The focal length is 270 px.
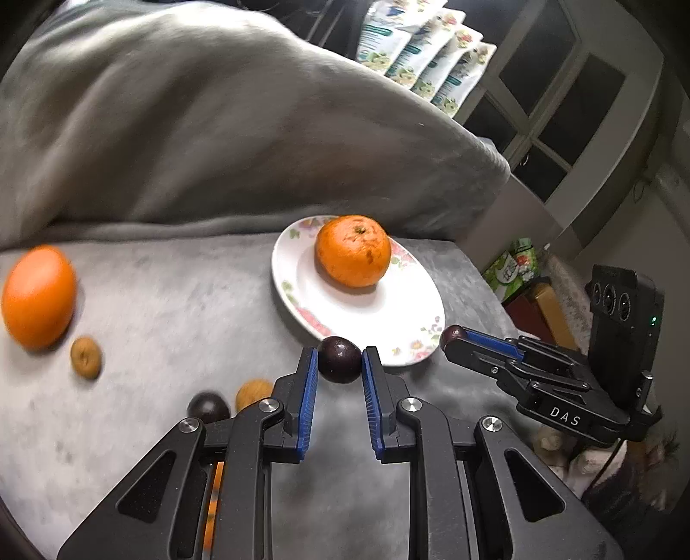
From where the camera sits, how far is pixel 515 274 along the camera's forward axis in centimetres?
66.6

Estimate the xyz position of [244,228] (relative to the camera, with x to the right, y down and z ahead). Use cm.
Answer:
(-10.0, -6.0, 25.9)

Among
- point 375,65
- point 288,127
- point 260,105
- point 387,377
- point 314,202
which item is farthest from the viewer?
point 375,65

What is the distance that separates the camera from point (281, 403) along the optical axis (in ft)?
0.265

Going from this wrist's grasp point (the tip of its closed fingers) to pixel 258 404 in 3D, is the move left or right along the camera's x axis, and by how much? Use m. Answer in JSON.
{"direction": "left", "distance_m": 0.027}

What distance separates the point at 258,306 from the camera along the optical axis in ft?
0.689

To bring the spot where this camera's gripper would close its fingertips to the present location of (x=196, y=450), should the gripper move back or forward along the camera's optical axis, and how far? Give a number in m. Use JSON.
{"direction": "back", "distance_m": 0.074}

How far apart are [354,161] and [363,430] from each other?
249mm

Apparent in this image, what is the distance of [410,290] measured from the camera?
0.287 m

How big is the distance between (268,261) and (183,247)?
8.4 centimetres

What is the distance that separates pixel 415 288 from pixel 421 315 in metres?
0.037

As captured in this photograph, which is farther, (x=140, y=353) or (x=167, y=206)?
(x=167, y=206)

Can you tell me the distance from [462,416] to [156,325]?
10.85 inches

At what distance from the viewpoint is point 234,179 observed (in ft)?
0.689

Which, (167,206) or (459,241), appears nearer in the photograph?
(167,206)

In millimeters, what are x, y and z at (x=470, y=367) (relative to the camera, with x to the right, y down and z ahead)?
(88, 55, 158)

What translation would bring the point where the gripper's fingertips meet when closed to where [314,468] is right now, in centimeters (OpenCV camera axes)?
(-1.7, 8.5, 1.4)

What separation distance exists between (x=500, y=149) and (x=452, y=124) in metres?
1.743

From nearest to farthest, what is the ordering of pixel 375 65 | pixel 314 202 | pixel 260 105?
pixel 260 105 < pixel 314 202 < pixel 375 65

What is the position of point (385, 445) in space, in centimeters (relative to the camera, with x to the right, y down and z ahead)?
(1.3, 4.6, 6.6)

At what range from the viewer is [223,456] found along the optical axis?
6.3 cm

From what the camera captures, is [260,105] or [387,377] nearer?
[387,377]

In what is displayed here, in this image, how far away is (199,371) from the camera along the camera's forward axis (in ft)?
0.509

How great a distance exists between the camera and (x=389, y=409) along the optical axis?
3.05 inches

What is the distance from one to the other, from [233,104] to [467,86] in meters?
0.473

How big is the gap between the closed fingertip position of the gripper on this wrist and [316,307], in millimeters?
99

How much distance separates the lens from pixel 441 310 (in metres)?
0.262
